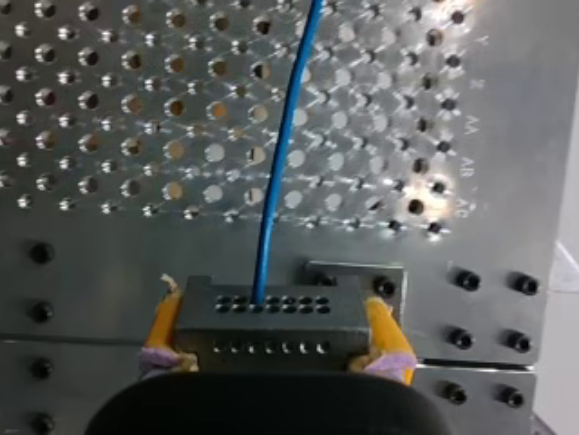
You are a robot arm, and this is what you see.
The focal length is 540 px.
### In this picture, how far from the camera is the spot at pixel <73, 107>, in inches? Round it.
10

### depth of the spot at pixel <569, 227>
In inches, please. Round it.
12

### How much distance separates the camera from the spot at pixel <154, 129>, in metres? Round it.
0.26

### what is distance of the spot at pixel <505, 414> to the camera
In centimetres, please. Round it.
29

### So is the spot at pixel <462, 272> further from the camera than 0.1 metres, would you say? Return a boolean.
True

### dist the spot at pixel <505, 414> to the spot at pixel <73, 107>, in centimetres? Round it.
27

